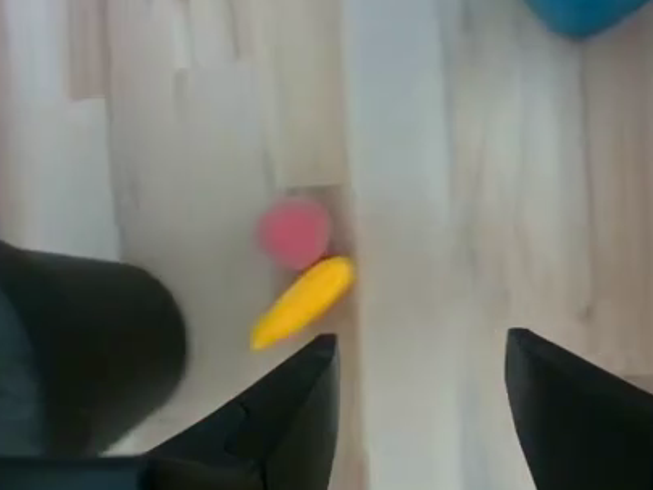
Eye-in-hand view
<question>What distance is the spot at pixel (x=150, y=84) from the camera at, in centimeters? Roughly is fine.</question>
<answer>27 centimeters</answer>
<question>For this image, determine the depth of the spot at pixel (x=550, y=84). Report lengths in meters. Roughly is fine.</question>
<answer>0.20 meters</answer>
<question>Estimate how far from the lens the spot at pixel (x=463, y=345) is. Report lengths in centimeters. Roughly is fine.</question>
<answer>22 centimeters</answer>
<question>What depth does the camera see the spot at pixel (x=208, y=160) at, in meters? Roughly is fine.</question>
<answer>0.26 meters</answer>
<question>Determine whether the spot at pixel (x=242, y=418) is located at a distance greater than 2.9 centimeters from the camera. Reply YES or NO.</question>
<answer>YES</answer>
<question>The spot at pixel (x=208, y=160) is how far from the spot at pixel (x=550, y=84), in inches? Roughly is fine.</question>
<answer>6 inches</answer>
